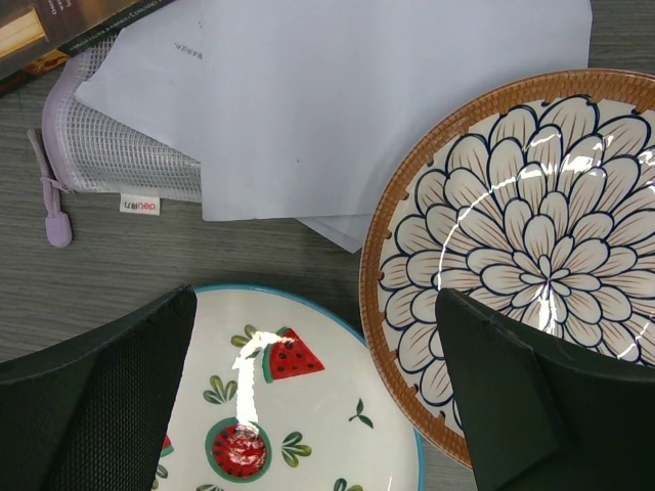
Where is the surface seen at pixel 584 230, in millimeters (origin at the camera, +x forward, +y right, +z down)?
(212, 137, -9)

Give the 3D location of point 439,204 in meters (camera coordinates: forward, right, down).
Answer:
(0.211, 0.058, -0.023)

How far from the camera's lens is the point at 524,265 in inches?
8.51

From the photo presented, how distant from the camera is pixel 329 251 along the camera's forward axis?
0.769 feet

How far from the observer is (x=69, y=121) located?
0.219 meters

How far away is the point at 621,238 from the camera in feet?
0.693

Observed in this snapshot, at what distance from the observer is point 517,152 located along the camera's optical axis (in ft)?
0.683

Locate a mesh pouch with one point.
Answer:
[118,153]

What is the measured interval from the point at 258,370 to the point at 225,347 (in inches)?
0.93

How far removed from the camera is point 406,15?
0.211m

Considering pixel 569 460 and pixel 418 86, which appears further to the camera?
pixel 418 86

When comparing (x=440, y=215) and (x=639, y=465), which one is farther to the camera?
(x=440, y=215)

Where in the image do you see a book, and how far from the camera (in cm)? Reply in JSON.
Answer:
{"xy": [61, 25], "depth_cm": 22.1}

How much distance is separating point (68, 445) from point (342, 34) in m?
0.213

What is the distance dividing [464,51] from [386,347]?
159mm

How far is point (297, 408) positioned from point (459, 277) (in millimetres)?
120

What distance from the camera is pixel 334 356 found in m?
0.227

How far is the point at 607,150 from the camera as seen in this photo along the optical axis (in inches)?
7.99

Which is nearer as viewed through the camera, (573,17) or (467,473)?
(573,17)
